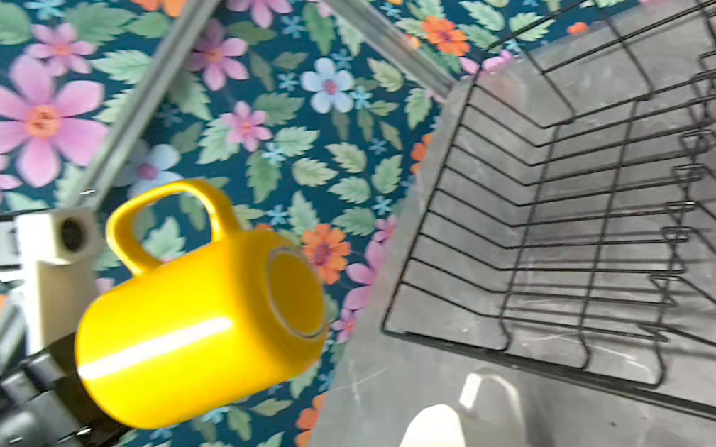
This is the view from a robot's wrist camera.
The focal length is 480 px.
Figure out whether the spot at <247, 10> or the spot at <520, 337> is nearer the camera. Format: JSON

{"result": "spot at <520, 337>"}

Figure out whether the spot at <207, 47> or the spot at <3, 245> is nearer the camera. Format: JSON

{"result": "spot at <3, 245>"}

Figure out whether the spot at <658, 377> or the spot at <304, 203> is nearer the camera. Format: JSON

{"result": "spot at <658, 377>"}

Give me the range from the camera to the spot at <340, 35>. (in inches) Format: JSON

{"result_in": 36.1}

